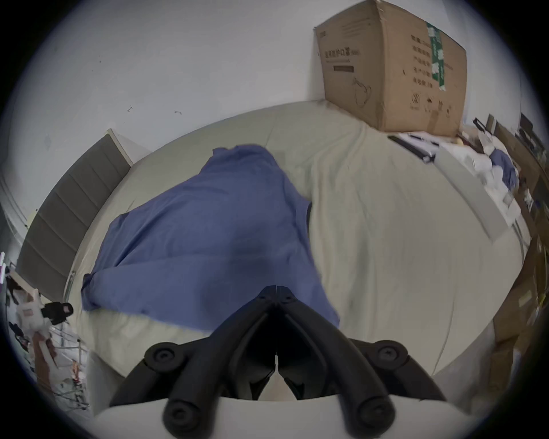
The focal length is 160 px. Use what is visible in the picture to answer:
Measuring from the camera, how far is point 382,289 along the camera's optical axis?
164 mm

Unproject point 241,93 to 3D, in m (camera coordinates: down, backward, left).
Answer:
(-0.749, -0.768, 0.193)

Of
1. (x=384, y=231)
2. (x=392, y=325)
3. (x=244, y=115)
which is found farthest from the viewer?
(x=244, y=115)

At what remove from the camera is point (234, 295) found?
197 mm

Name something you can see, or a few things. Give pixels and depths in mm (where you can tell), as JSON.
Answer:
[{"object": "cardboard box", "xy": [391, 65]}, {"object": "shirt", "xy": [214, 231], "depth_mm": 277}]

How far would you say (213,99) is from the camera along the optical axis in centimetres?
76.6

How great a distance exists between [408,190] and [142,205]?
71.4cm

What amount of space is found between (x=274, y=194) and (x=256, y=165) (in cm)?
9.9

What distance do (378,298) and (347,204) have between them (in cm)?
15.8

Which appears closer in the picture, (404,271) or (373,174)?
(404,271)

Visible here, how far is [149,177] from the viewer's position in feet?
1.815

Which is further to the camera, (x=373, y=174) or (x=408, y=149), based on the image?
(x=408, y=149)

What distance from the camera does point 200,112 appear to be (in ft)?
2.659

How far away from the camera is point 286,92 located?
78.9cm

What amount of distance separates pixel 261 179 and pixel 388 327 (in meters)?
0.327

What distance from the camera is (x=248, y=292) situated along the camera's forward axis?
196 mm

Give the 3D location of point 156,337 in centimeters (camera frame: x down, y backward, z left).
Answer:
(18.7, -16.7, 18.5)

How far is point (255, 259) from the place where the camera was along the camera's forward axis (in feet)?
0.735
